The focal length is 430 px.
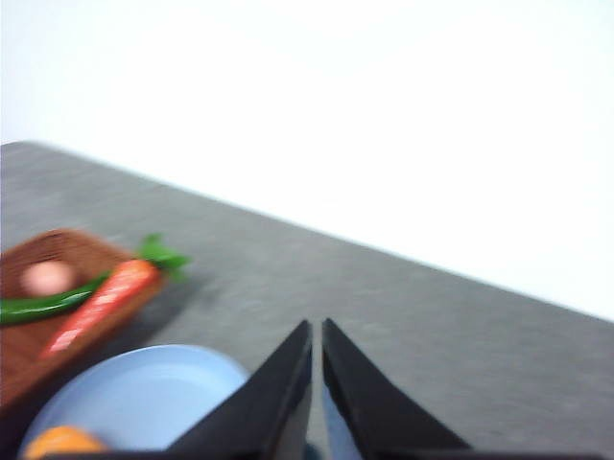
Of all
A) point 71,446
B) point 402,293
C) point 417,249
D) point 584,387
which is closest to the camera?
point 71,446

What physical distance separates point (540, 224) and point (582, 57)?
0.742 ft

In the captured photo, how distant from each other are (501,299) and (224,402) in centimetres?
67.4

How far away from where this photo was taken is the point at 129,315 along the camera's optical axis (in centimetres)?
49.0

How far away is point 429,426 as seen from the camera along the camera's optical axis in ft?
0.230

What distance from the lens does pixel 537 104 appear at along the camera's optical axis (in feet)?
1.793

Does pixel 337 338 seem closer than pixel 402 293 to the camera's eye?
Yes

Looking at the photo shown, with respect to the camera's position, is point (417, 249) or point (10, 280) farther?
point (417, 249)

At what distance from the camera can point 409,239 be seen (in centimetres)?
71.2

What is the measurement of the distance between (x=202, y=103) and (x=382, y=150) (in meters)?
0.313

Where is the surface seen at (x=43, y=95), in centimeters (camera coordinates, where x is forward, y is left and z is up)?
(84.5, 52.7, 26.0)

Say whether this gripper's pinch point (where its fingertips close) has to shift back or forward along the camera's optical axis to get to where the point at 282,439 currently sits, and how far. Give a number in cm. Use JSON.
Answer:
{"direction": "back", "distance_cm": 5.0}

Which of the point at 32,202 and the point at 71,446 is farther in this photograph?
the point at 32,202

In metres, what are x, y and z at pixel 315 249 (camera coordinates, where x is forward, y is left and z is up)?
(0.723, -0.001, -0.035)

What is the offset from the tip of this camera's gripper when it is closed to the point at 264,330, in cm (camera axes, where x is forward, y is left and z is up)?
(43.1, 6.6, -10.1)

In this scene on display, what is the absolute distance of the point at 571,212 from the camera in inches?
23.50

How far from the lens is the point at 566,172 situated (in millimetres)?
574

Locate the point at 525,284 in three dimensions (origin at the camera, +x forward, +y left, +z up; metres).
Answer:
(0.677, -0.328, -0.087)

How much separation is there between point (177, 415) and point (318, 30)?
51.3 cm

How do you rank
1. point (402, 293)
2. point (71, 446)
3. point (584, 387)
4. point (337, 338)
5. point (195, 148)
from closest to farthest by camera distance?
point (337, 338) → point (71, 446) → point (584, 387) → point (402, 293) → point (195, 148)

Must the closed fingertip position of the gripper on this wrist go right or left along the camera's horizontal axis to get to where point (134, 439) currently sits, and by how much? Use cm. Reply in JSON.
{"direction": "left", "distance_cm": 17.1}

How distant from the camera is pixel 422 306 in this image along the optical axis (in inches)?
25.00

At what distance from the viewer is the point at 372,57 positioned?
1.947 feet

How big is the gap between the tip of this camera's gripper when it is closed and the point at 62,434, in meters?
0.347

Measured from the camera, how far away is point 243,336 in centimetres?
54.0

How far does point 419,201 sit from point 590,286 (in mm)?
276

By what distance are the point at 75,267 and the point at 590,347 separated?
0.706 meters
